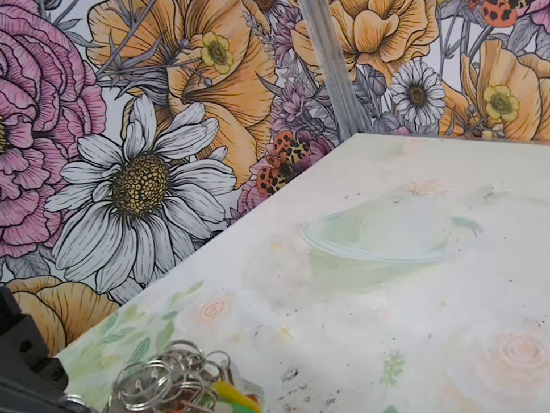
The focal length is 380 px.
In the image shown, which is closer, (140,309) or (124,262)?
(140,309)

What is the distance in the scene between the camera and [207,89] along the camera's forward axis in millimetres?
730

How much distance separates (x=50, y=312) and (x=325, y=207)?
0.46 meters

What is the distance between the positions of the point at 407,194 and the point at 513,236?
0.607 ft

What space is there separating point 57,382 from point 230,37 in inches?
24.61

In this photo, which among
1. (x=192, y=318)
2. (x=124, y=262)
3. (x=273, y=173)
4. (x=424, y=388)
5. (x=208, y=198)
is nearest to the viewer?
(x=424, y=388)

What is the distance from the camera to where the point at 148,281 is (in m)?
0.73

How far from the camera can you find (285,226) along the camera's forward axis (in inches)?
24.97

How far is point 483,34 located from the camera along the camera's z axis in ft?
1.79

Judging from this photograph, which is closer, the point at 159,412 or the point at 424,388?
the point at 159,412

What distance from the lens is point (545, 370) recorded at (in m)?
0.26

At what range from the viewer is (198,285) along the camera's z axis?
23.72 inches

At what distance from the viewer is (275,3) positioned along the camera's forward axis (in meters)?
0.77

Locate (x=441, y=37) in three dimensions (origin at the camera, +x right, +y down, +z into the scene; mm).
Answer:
(276, -260, 610)

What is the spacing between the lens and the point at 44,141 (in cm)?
62.7

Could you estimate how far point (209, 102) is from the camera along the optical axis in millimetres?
736

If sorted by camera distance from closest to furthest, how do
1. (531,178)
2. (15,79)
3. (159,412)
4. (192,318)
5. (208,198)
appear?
(159,412)
(531,178)
(192,318)
(15,79)
(208,198)

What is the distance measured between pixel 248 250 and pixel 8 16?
430 millimetres

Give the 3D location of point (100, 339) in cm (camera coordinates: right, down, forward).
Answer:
(-25.0, 18.5, 60.3)

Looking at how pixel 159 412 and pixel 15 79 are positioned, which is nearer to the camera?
pixel 159 412

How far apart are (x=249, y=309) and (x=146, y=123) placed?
0.36 metres

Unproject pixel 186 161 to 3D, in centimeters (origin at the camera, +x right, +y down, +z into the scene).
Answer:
(-15.2, -7.1, 73.0)

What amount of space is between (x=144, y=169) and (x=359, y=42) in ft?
1.53
